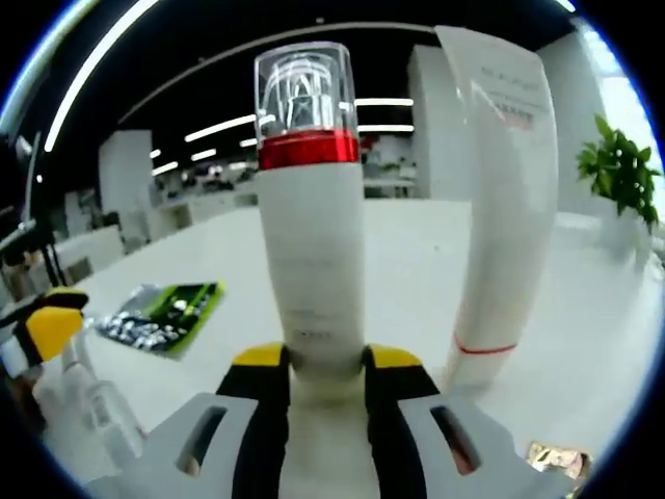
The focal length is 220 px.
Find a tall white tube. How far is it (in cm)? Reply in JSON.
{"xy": [310, 176], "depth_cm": 6.6}
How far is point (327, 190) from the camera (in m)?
0.07
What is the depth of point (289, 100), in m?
0.06
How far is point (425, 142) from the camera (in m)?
2.19
